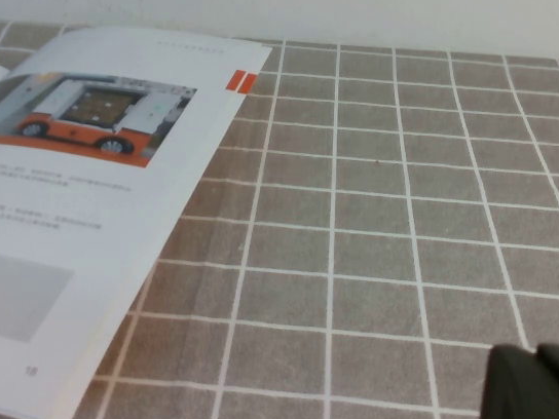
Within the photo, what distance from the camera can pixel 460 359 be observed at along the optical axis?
30.5 centimetres

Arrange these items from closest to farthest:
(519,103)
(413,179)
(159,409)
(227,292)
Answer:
(159,409) < (227,292) < (413,179) < (519,103)

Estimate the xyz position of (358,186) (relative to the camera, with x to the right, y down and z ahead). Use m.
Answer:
(0.052, -0.015, 0.412)

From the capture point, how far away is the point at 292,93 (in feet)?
1.65

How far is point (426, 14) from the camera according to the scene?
56.1 centimetres

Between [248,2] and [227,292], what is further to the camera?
[248,2]

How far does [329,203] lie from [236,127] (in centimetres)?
10.5

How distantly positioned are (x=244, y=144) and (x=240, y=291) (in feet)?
0.47

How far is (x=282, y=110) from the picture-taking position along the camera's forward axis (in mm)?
483

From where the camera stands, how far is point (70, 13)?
58.3 cm

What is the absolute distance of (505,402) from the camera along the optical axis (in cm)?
10.3

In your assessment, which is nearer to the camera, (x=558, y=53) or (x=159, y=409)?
(x=159, y=409)

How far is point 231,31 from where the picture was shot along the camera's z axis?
0.58 meters

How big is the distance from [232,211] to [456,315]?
0.476 feet

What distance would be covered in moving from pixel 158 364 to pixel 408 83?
1.113 ft

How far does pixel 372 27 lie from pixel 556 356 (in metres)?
0.50

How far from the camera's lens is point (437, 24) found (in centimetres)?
56.6

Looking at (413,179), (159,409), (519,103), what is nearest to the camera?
(159,409)

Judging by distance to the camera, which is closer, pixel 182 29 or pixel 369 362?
pixel 369 362

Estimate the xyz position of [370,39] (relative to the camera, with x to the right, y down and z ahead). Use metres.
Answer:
(0.083, -0.156, 0.577)

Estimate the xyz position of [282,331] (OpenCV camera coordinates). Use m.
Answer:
(0.001, 0.061, 0.312)

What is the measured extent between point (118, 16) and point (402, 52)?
10.30 inches

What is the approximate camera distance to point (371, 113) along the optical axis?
488mm
